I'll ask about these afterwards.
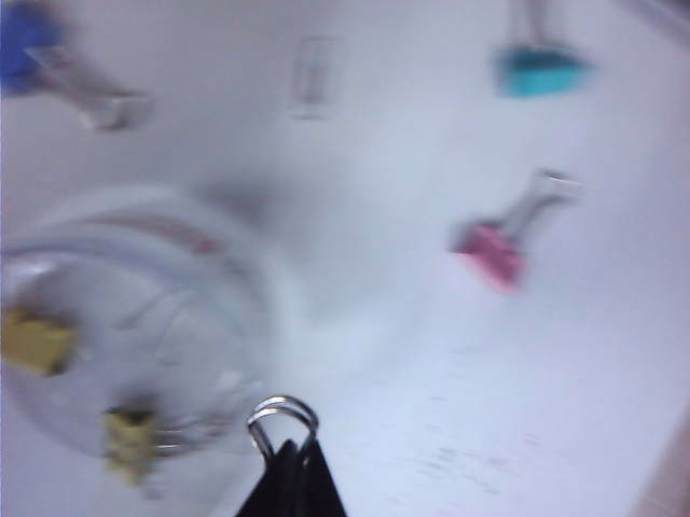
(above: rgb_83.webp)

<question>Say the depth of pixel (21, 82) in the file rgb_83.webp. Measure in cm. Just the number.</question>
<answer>15.9</answer>
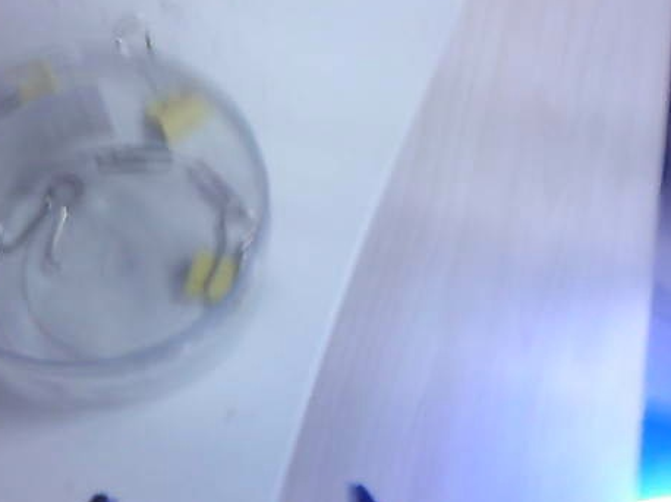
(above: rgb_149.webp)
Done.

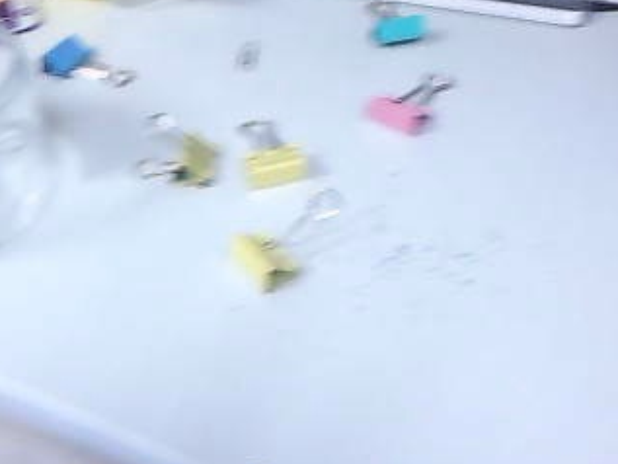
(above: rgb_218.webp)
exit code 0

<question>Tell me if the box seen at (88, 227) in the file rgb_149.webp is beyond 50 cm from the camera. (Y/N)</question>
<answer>N</answer>
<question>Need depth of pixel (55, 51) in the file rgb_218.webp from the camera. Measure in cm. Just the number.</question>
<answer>45.8</answer>
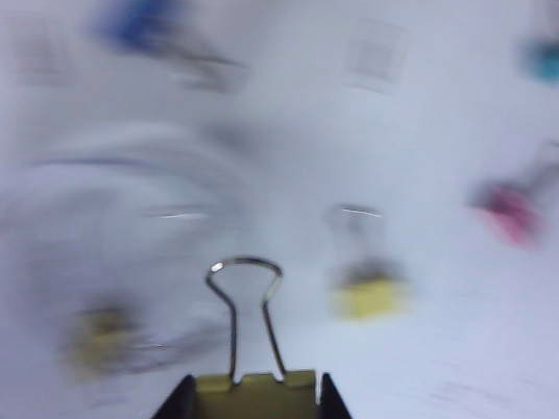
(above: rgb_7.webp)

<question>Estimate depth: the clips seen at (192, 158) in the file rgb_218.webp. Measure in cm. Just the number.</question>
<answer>39.4</answer>
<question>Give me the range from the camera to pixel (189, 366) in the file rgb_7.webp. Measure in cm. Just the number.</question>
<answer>21.4</answer>
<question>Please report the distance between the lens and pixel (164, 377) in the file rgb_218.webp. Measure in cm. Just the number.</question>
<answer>31.7</answer>
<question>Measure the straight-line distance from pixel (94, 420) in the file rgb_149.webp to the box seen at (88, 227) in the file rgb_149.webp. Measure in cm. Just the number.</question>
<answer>7.1</answer>
